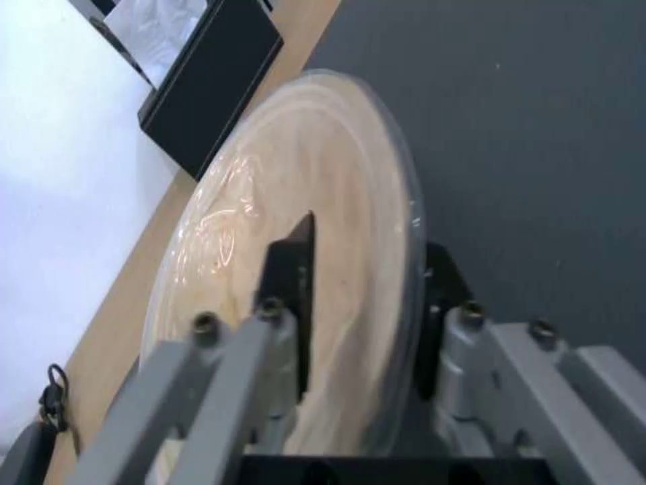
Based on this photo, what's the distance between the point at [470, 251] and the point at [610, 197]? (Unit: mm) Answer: 56 mm
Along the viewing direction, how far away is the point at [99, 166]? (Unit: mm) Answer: 532 mm
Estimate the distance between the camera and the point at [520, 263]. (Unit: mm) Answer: 145 mm
